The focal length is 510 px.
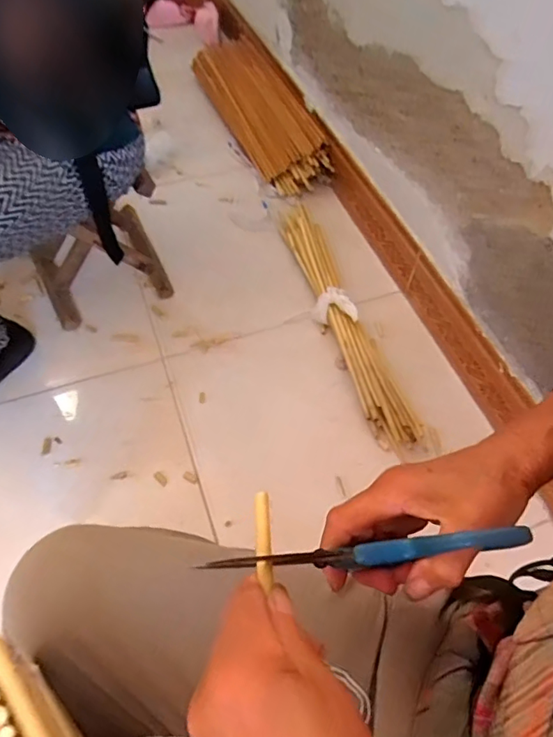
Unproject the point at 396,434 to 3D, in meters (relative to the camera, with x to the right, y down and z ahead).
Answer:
(0.192, 0.106, 0.812)

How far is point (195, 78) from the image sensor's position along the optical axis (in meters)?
1.294

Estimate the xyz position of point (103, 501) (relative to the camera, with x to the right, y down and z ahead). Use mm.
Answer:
(-264, 203, 771)

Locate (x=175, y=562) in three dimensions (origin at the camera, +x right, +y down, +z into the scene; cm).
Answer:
(-7.2, 13.9, 36.2)

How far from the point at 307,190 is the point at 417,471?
3.083 ft

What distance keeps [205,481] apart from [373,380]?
0.316 metres

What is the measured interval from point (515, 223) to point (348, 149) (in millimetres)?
461

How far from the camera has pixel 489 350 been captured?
796 mm

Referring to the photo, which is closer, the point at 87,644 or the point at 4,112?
the point at 87,644

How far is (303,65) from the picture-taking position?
1.104m

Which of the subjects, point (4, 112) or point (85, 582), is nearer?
point (85, 582)

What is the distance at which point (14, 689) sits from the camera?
0.774 ft

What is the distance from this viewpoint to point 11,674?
0.239 m

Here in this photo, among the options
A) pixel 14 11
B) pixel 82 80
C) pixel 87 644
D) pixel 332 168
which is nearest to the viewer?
pixel 87 644

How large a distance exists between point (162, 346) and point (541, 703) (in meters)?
0.791

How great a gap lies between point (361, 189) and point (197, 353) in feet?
1.551

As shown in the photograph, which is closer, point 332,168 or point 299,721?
point 299,721

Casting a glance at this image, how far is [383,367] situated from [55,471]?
0.553 metres

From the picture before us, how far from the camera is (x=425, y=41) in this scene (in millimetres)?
737

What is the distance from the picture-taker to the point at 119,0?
2.156 ft

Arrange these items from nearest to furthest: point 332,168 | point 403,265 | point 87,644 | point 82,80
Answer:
1. point 87,644
2. point 82,80
3. point 403,265
4. point 332,168

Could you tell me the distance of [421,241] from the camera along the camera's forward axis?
88.6cm

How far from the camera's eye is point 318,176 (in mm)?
1110
